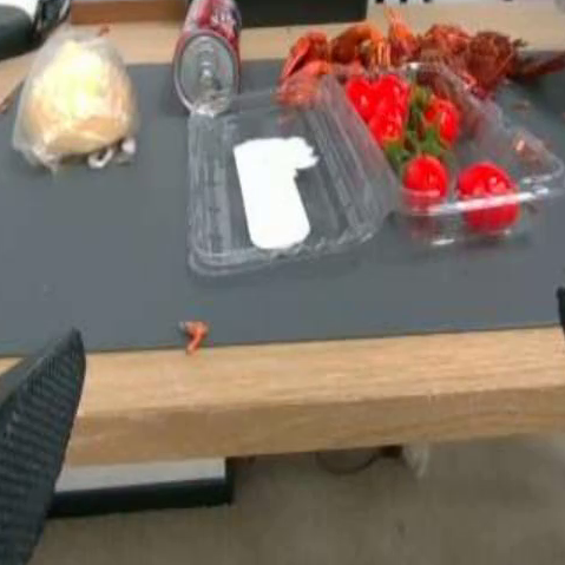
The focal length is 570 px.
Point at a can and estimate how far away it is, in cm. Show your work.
Position in the image: (205, 64)
Opposite edges: (176, 47), (239, 49)
Size in the image = √((239 - 176)² + (49 - 47)²) = 63 px
Actual size ≈ 5.0 cm
Distance = focal length · actual size / size in the image = 570 · 5.0 / 63 = 45.2 cm
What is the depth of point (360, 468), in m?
1.25
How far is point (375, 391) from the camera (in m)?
0.24
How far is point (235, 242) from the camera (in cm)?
32.2
